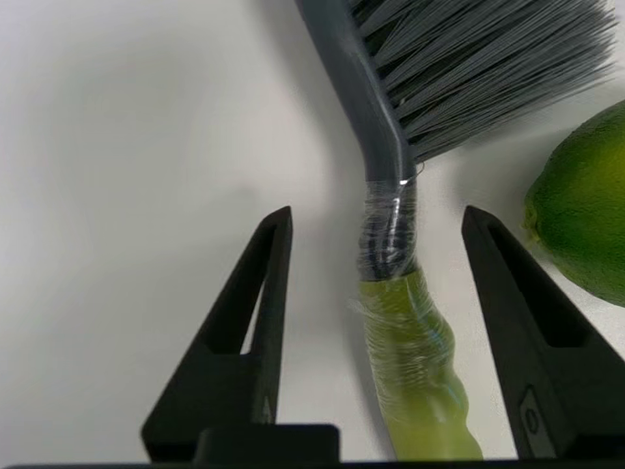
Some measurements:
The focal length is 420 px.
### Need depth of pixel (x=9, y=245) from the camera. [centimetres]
18.1 cm

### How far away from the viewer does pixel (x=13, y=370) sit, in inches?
7.2 in

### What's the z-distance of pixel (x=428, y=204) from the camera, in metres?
0.158 m

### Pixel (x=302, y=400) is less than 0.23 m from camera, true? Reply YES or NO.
YES

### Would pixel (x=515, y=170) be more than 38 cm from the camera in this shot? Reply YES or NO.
NO

